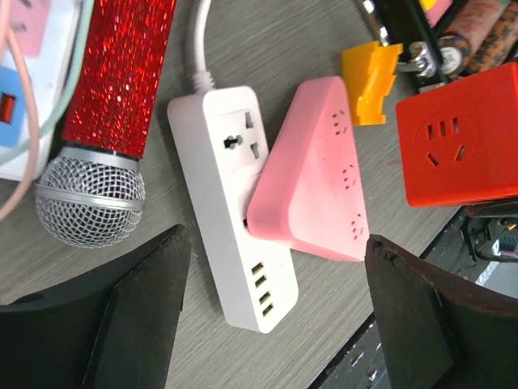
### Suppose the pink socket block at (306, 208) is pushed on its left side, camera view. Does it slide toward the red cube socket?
yes

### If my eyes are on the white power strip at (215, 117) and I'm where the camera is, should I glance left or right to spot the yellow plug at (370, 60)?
right

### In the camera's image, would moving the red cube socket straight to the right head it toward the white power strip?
no

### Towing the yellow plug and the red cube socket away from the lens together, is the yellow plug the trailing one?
no

